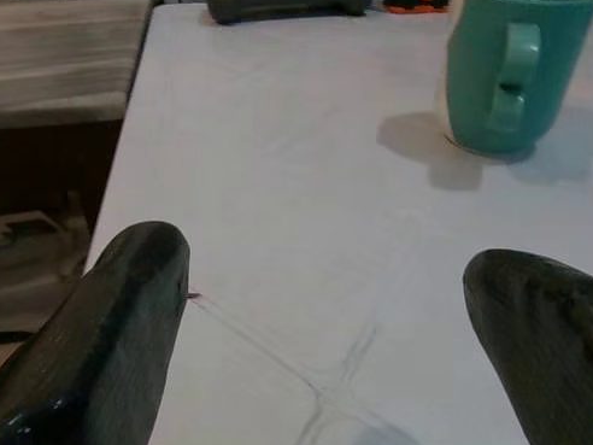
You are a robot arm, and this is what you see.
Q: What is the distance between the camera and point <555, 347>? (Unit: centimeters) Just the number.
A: 7.4
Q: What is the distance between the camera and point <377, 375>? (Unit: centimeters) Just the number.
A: 18.0
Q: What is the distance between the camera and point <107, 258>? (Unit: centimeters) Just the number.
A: 8.4
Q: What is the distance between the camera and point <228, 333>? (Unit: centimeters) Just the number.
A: 19.6
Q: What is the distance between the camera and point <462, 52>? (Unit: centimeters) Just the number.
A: 28.5
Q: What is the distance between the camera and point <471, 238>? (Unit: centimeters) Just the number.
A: 24.7
